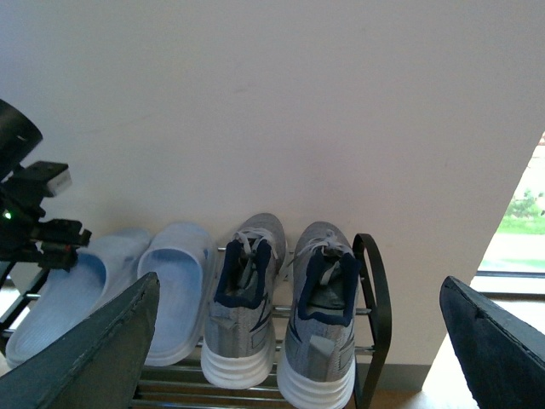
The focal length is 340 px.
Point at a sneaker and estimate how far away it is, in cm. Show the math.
Pixel: (239, 345)
Endpoints: (214, 296), (271, 304)
Size in the image = √((271 - 214)² + (304 - 296)²) = 58 px
True size ≈ 6.5 cm
Distance from the camera = focal length × true size / size in the image = 340 × 6.5 / 58 = 38.1 cm
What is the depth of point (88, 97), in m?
0.465
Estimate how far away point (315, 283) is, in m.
0.353
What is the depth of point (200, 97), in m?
0.461
